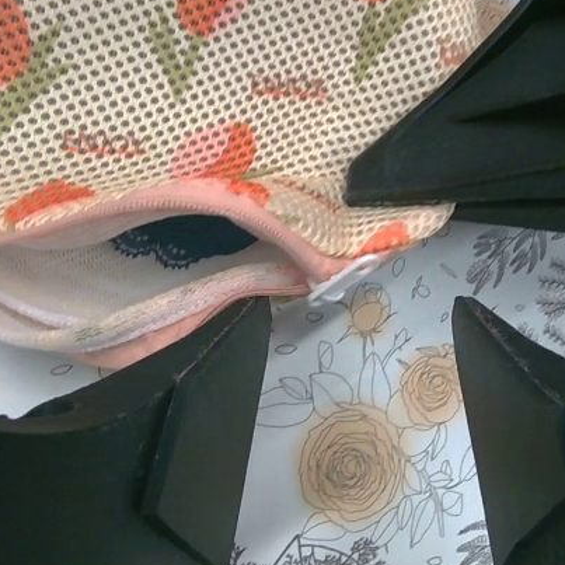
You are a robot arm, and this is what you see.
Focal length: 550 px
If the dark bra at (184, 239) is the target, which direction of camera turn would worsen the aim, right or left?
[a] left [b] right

b

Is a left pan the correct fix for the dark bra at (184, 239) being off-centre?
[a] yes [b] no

a

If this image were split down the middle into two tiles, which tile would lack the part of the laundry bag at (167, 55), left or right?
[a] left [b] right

b

